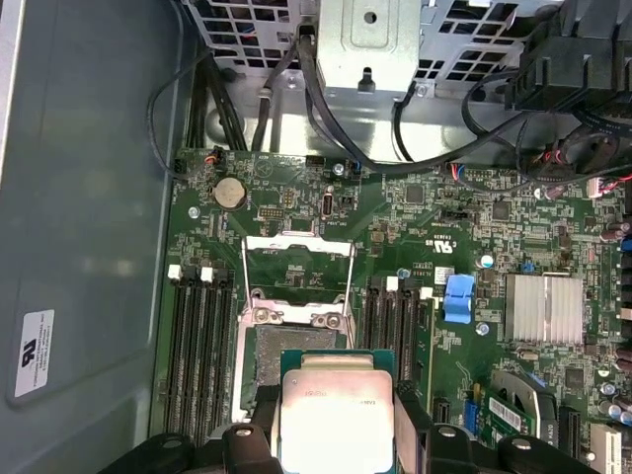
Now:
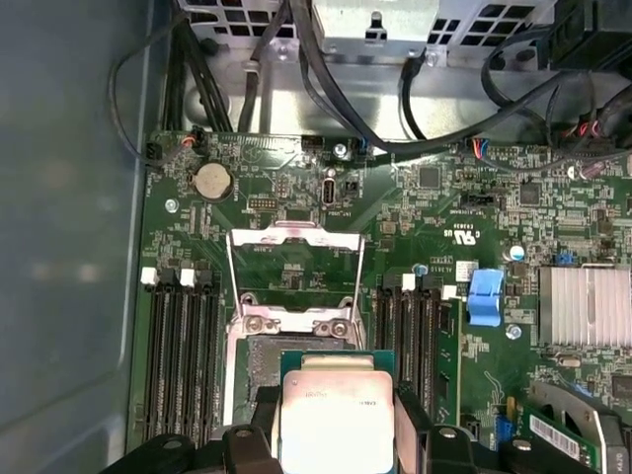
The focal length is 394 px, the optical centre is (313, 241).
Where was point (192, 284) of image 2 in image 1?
[210, 280]
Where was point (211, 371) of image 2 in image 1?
[224, 354]
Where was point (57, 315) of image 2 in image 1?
[106, 301]
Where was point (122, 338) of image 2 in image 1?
[150, 323]
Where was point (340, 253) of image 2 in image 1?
[336, 257]
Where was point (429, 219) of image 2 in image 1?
[413, 230]
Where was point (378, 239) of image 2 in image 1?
[369, 246]
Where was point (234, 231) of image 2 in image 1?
[248, 238]
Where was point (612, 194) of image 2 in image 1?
[572, 213]
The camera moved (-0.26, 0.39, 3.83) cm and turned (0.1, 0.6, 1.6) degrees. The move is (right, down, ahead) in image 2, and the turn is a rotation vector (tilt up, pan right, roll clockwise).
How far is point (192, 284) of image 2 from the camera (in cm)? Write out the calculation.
In image 1: (210, 280)
Lens distortion: small
With the camera's turn undone = (210, 280) rotated by (-0.1, -0.6, -1.6) degrees = (207, 284)
Disparity in x = 207 - 192 = 15 px
Pixels from centre = 207 - 313 = -106 px
Depth = (focal length * move right - pixels from centre * move ahead) / disparity = (394 * (-0.26) - (-106) * 3.83) / 15 = (-102.44 - (-405.98)) / 15 = 303.54 / 15 = 20.2 cm
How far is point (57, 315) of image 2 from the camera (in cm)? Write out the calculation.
In image 1: (106, 301)
Lens distortion: small
With the camera's turn undone = (106, 301) rotated by (-0.1, -0.6, -1.6) degrees = (102, 308)
Disparity in x = 102 - 57 = 45 px
Pixels from centre = 102 - 313 = -211 px
Depth = (focal length * move right - pixels from centre * move ahead) / disparity = (394 * (-0.26) - (-211) * 3.83) / 45 = (-102.44 - (-808.13)) / 45 = 705.69 / 45 = 15.7 cm
